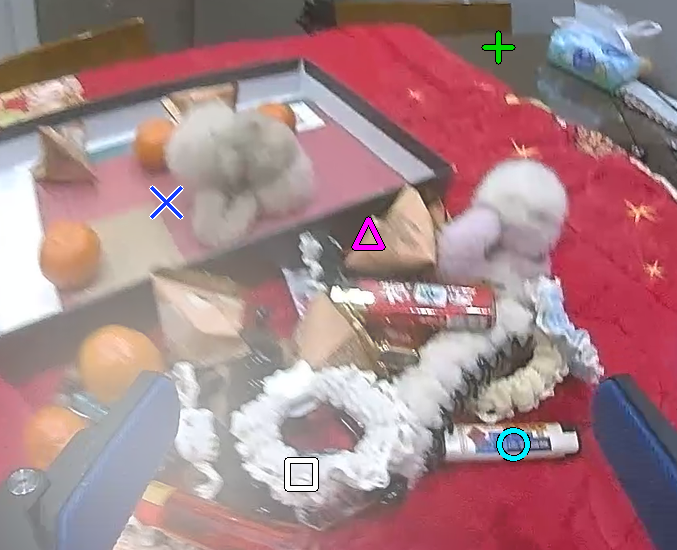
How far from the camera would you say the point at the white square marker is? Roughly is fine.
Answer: 16 centimeters
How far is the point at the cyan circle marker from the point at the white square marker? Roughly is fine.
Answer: 11 centimeters
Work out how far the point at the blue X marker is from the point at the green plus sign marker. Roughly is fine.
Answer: 61 centimeters
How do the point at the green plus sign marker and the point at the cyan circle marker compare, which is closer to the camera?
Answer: The point at the cyan circle marker
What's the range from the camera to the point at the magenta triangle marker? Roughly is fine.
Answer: 27 centimeters
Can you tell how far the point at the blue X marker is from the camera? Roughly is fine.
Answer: 32 centimeters
